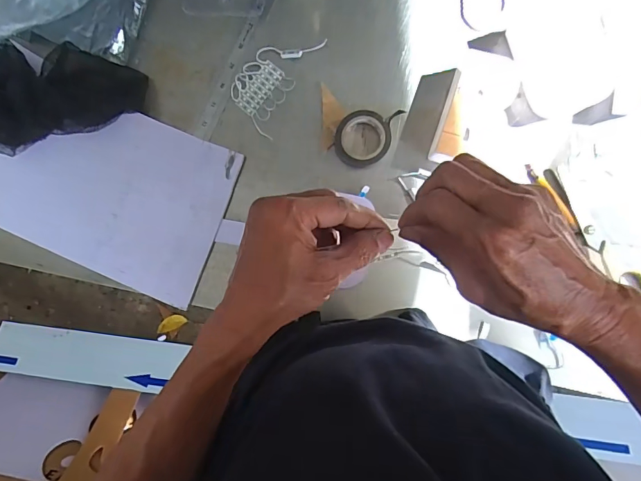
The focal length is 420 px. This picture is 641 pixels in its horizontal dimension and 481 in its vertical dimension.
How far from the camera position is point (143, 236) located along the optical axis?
1.624ft

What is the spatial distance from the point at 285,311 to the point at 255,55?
352mm

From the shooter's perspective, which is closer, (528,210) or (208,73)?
(528,210)

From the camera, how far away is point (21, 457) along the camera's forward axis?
3.497 ft

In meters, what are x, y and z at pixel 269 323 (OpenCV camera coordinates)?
(-0.034, 0.054, 0.268)

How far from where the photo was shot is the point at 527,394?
0.340 meters

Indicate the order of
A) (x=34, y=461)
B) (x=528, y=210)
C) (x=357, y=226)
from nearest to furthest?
(x=528, y=210) → (x=357, y=226) → (x=34, y=461)

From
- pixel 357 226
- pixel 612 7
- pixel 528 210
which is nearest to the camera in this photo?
pixel 528 210

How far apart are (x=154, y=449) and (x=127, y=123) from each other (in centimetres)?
37.0

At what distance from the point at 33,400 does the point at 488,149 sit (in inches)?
54.02

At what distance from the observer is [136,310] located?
1.271m

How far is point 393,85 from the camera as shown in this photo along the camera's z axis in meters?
0.491

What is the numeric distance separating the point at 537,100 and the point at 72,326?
4.581 ft

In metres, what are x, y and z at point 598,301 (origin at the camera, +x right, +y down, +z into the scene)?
(0.165, 0.036, 0.270)

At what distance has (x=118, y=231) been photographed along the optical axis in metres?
0.495

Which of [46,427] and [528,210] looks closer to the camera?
[528,210]

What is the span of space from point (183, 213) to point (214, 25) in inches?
9.03

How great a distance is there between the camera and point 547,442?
0.962 feet

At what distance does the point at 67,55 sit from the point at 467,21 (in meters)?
0.459

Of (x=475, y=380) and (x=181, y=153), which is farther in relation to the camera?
(x=181, y=153)

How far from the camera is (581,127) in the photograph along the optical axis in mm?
486

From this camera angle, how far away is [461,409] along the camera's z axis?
0.279m

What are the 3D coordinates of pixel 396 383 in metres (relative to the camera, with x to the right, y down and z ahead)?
(0.052, 0.101, 0.302)
